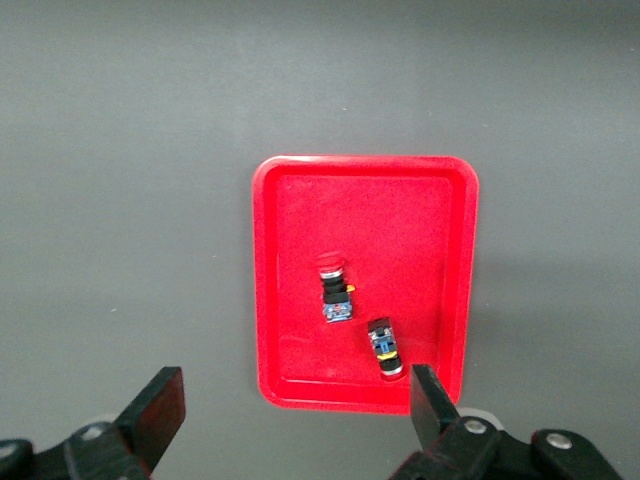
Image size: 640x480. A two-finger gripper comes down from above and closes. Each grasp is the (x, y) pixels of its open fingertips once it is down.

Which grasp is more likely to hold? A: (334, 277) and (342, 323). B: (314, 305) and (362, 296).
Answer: B

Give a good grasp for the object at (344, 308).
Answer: [[316, 293], [358, 289]]

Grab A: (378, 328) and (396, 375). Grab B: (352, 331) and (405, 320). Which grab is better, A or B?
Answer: B

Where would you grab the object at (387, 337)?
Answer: [[369, 355], [405, 347]]

